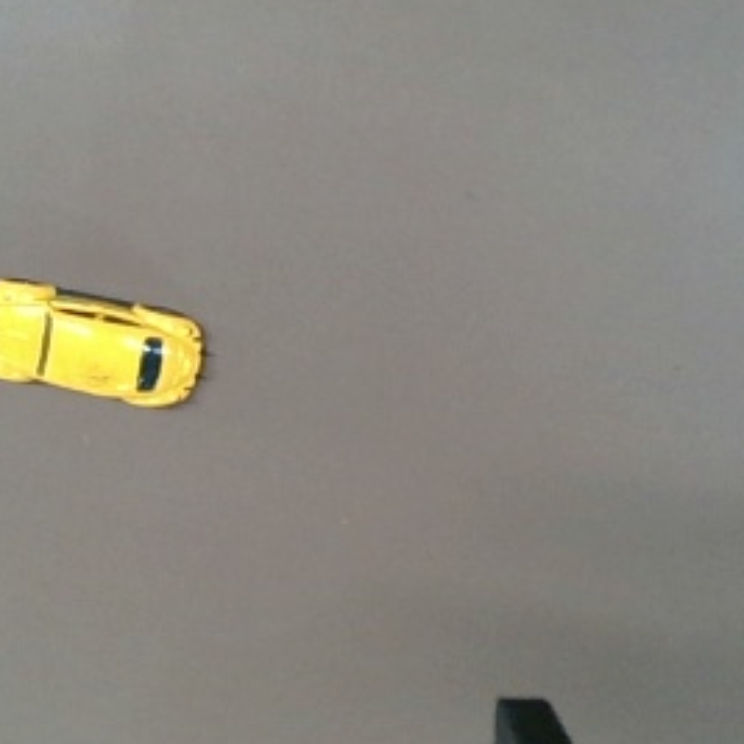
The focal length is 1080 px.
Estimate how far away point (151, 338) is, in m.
0.497
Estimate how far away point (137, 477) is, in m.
0.540
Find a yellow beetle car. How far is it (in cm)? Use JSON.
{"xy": [87, 344], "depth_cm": 49.3}
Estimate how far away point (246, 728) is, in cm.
55.5
